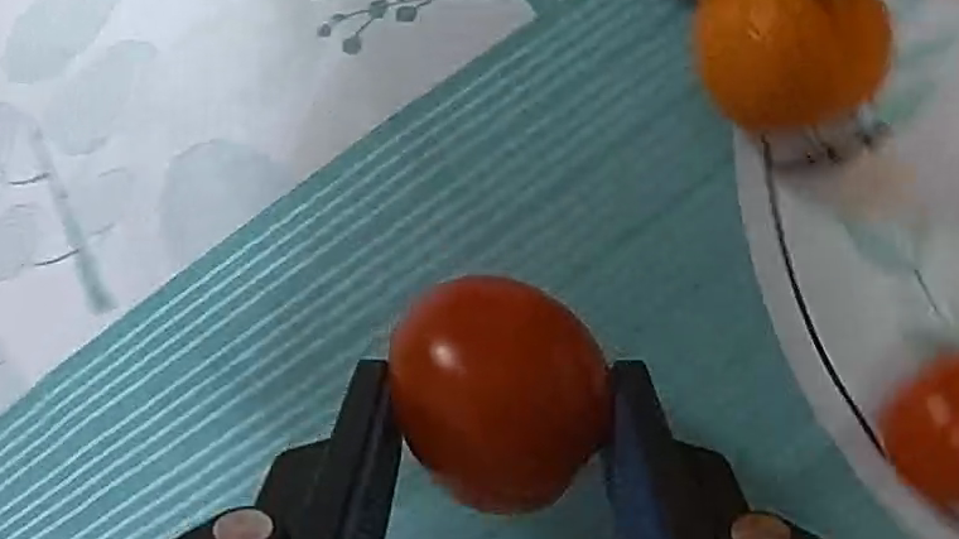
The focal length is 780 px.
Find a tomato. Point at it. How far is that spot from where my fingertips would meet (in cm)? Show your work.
Where the fingertips would meet: at (486, 392), depth ≈ 13.1 cm
Tomato: at (502, 385), depth ≈ 10.0 cm
Forward = object depth − fingertip depth = 10.0 − 13.1 = -3.1 cm
Right of the fingertips ≈ 0.2 cm
Down from the fingertips ≈ -0.9 cm
Straight-line distance = √(forward² + right² + down²) = √((-3.1)² + 0.2² + (-0.9)²) = 3.2 cm
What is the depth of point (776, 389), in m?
0.142
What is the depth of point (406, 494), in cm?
14.8
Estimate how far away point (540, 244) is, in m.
0.158
